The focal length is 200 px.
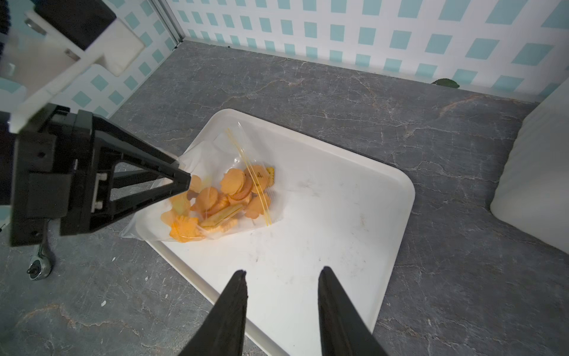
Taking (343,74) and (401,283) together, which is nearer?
(401,283)

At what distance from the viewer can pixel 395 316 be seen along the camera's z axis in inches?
9.04

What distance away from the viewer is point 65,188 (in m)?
0.129

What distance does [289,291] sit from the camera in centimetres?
26.1

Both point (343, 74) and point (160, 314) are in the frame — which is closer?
point (160, 314)

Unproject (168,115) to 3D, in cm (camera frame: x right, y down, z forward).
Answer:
(-26.5, -12.5, 47.4)

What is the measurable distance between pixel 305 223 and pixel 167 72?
0.547m

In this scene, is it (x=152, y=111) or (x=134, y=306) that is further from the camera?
(x=152, y=111)

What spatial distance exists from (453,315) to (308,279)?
0.161 m

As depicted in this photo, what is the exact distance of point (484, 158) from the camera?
28.6cm

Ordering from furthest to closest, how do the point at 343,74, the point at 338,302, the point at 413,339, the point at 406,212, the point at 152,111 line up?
the point at 152,111 > the point at 343,74 > the point at 406,212 > the point at 413,339 > the point at 338,302

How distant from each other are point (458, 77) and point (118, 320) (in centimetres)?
68.4

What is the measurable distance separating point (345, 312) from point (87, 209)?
0.175 metres

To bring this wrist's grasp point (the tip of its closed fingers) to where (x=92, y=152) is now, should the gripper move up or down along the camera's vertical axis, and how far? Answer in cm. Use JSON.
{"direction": "up", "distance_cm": 6.4}

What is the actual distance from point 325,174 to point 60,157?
0.289 meters

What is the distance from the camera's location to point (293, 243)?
285 millimetres

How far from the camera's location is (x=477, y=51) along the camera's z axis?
1.091ft

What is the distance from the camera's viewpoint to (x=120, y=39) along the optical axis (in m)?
0.141

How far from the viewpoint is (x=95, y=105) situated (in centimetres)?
54.9

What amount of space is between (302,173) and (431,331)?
9.28 inches

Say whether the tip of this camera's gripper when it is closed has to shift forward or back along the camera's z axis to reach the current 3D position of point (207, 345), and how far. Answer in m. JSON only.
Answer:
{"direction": "back", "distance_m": 0.036}

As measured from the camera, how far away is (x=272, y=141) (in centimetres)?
37.2

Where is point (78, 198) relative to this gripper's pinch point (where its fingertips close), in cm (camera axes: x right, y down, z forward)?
(-14.0, -3.4, 4.3)

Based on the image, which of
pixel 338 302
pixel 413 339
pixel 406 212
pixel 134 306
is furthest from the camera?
pixel 134 306

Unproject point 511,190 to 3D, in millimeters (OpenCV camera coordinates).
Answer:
(252, 19, 216)

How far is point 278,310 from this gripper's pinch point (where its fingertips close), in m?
0.195

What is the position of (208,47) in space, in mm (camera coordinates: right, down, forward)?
(-204, -334, 570)
